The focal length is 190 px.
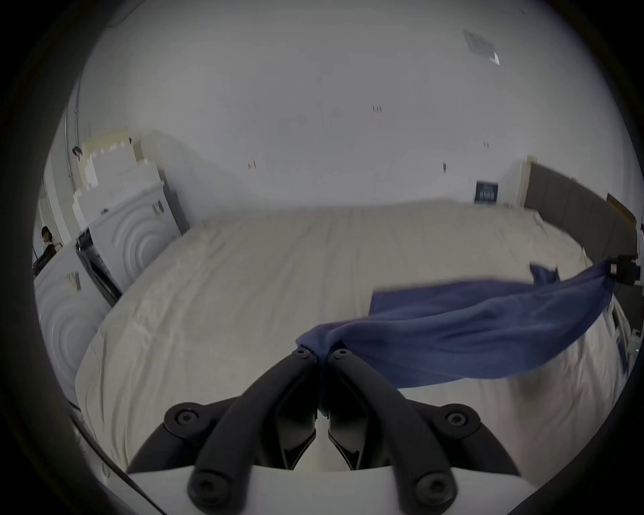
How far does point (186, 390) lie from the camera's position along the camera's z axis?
0.230 metres

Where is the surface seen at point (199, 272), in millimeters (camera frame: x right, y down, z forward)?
(-400, 47, 534)

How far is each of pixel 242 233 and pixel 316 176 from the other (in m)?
0.443

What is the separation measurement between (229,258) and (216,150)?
0.684 m

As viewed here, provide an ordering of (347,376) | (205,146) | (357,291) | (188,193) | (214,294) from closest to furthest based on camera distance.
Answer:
(347,376) < (357,291) < (214,294) < (205,146) < (188,193)

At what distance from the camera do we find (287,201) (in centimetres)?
96.0

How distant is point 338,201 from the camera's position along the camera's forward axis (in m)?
0.932

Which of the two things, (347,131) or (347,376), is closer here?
(347,376)

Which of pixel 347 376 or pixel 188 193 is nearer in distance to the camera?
pixel 347 376

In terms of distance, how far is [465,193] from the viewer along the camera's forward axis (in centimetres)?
79.8

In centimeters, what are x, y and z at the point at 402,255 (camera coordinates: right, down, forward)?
(21.3, -0.6, 48.0)

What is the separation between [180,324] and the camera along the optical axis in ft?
1.183

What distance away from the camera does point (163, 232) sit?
2.808ft

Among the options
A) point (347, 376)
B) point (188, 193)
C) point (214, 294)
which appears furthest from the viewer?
point (188, 193)

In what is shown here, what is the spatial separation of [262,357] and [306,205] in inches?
31.84

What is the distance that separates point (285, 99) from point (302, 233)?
651mm

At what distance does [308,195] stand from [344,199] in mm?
185

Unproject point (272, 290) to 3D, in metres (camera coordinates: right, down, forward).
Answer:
(-0.117, 0.075, 0.433)

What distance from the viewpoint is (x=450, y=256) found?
0.449 metres

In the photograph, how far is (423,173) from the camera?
0.790 metres

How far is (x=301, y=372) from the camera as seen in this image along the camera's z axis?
0.076m

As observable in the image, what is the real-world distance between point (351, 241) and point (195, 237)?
2.441ft

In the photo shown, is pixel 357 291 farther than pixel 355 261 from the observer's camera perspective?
No
